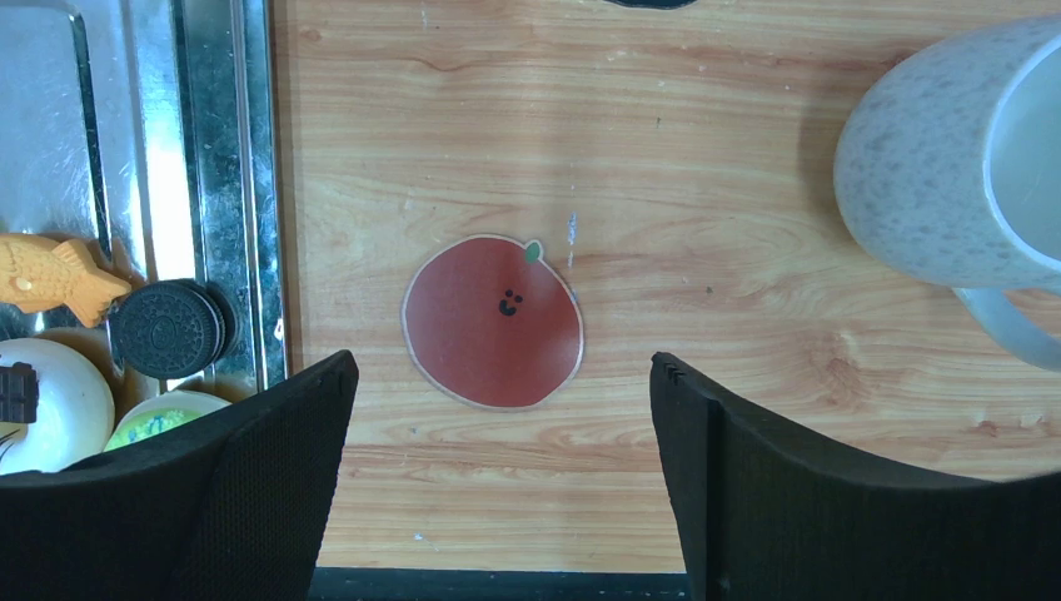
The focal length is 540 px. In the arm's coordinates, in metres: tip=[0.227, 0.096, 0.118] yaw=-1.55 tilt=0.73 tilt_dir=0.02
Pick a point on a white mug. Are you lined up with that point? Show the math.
White mug: pixel (949, 153)
Spot straight below the gripper: (512, 307)
Gap right in the picture ≈ 0.141 m
Gap up in the picture ≈ 0.062 m
Picture right, in the arm's axes = (cos(yaw), sin(yaw)) = (cos(-1.55), sin(-1.55)) = (0.021, -1.000)
Picture up, in the arm's axes = (-sin(yaw), cos(yaw)) = (1.000, 0.021)
Move = gap right · picture right + gap up · picture up = 0.141 · (0.021, -1.000) + 0.062 · (1.000, 0.021) = (0.065, -0.140) m
New position = tip + move = (0.227, 0.096) + (0.065, -0.140) = (0.292, -0.044) m
Length of the move = √(0.065² + (-0.140)²) = 0.154 m
Lined up (within 0.02 m)? 0.154 ≥ 0.02, so no
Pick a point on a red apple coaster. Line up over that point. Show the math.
Red apple coaster: pixel (492, 318)
Spot straight below the gripper: (512, 307)
Gap right in the picture ≈ -0.009 m
Gap up in the picture ≈ -0.006 m
Picture right, in the arm's axes = (cos(yaw), sin(yaw)) = (cos(-1.55), sin(-1.55)) = (0.021, -1.000)
Picture up, in the arm's axes = (-sin(yaw), cos(yaw)) = (1.000, 0.021)
Move = gap right · picture right + gap up · picture up = -0.009 · (0.021, -1.000) + (-0.006) · (1.000, 0.021) = (-0.006, 0.009) m
New position = tip + move = (0.227, 0.096) + (-0.006, 0.009) = (0.221, 0.105) m
Length of the move = √((-0.006)² + 0.009²) = 0.011 m
Lined up already (within 0.02 m)? 0.011 < 0.02, so yes
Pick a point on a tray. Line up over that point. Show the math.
Tray: pixel (138, 84)
Spot straight below the gripper: (512, 307)
Gap right in the picture ≈ -0.167 m
Gap up in the picture ≈ 0.100 m
Picture right, in the arm's axes = (cos(yaw), sin(yaw)) = (cos(-1.55), sin(-1.55)) = (0.021, -1.000)
Picture up, in the arm's axes = (-sin(yaw), cos(yaw)) = (1.000, 0.021)
Move = gap right · picture right + gap up · picture up = -0.167 · (0.021, -1.000) + 0.100 · (1.000, 0.021) = (0.096, 0.169) m
New position = tip + move = (0.227, 0.096) + (0.096, 0.169) = (0.323, 0.265) m
Length of the move = √(0.096² + 0.169²) = 0.194 m
Lined up already (within 0.02 m)? 0.194 ≥ 0.02, so no
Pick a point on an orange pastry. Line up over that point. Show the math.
Orange pastry: pixel (53, 276)
Spot straight below the gripper: (512, 307)
Gap right in the picture ≈ -0.205 m
Gap up in the picture ≈ 0.015 m
Picture right, in the arm's axes = (cos(yaw), sin(yaw)) = (cos(-1.55), sin(-1.55)) = (0.021, -1.000)
Picture up, in the arm's axes = (-sin(yaw), cos(yaw)) = (1.000, 0.021)
Move = gap right · picture right + gap up · picture up = -0.205 · (0.021, -1.000) + 0.015 · (1.000, 0.021) = (0.011, 0.205) m
New position = tip + move = (0.227, 0.096) + (0.011, 0.205) = (0.238, 0.301) m
Length of the move = √(0.011² + 0.205²) = 0.205 m
Lined up already (within 0.02 m)? 0.205 ≥ 0.02, so no
